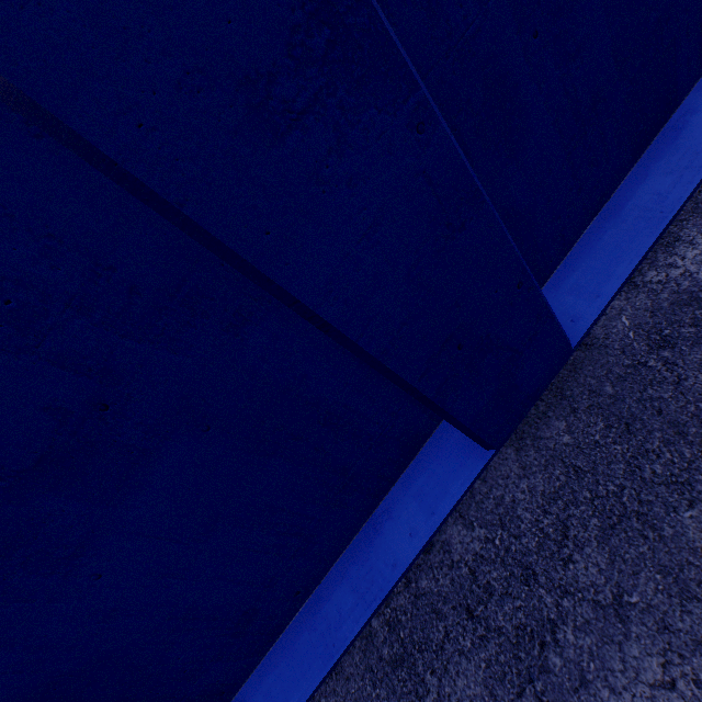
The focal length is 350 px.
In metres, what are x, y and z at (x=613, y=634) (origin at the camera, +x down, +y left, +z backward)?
(1.42, -1.31, -1.75)

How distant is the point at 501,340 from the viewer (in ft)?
6.84

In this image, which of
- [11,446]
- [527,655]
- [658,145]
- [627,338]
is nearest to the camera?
[11,446]

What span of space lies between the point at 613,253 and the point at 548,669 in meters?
2.71

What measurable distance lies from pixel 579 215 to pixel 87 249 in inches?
128

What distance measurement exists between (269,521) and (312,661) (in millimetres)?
1251

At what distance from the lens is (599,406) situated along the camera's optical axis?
2.27 metres

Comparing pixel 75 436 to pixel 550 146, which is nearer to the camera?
pixel 75 436

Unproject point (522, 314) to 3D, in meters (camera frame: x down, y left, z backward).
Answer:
(-0.22, -1.02, -2.09)

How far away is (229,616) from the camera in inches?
102

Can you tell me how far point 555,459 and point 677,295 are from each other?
132 cm

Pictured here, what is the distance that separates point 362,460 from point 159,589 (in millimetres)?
1515

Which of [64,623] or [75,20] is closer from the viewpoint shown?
[75,20]

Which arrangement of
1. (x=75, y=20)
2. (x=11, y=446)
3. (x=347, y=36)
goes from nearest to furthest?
(x=75, y=20) → (x=347, y=36) → (x=11, y=446)

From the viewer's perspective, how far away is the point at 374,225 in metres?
1.42

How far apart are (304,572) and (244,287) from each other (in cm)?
233

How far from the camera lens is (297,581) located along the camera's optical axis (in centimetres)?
281

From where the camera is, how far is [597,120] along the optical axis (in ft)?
8.16

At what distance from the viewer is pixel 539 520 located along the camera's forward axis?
2189 mm

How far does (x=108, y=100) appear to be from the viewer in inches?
36.2

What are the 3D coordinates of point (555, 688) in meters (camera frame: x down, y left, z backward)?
(1.73, -1.05, -1.80)

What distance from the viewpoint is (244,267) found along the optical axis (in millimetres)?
1260

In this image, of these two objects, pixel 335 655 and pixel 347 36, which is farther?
pixel 335 655
